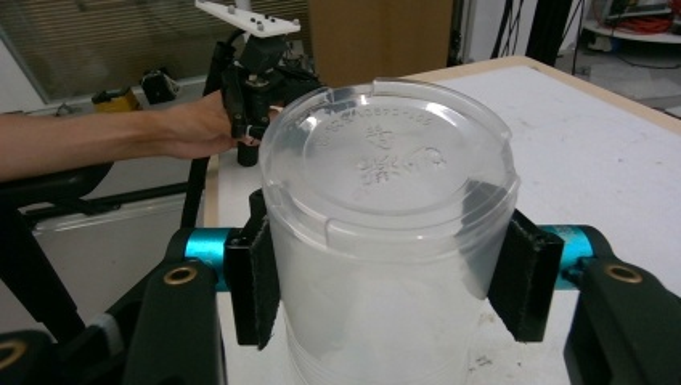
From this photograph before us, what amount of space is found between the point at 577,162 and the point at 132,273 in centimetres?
122.5

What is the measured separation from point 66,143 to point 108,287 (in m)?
0.94

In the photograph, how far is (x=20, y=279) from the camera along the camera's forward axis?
423 mm

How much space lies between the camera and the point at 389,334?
3.09 inches

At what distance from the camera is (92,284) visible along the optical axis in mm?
1102

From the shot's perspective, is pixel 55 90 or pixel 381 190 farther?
pixel 55 90

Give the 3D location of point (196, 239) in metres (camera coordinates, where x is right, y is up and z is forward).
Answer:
(-0.033, -0.011, 0.080)

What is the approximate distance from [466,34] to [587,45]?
111.2 cm

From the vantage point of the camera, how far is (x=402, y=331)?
0.08m

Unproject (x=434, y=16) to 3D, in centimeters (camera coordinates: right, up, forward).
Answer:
(48.4, 90.0, 178.2)

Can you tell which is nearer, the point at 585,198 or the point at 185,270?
the point at 185,270

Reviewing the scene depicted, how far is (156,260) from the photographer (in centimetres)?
115.3

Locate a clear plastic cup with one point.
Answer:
[386,185]

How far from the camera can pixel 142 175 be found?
151.7 centimetres

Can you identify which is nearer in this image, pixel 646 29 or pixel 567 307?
pixel 567 307

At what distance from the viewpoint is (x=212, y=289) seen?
0.06 metres

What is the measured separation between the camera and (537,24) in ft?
4.06

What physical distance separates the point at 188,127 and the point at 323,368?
32.6 centimetres
